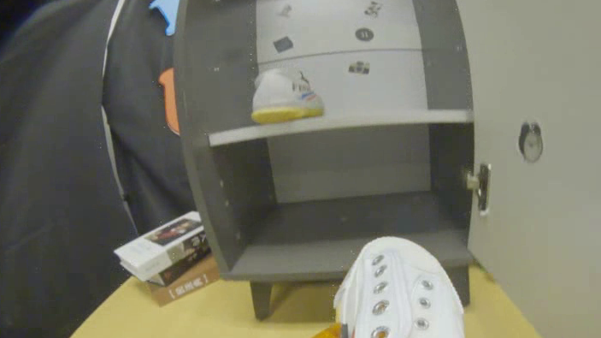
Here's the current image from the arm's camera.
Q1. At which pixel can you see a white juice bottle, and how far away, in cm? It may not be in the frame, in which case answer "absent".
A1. absent

Q2. Point to a yellow sole, then give the depth in cm. It may not be in the frame, in which case answer "absent".
A2. x=284, y=115, 33.0 centimetres

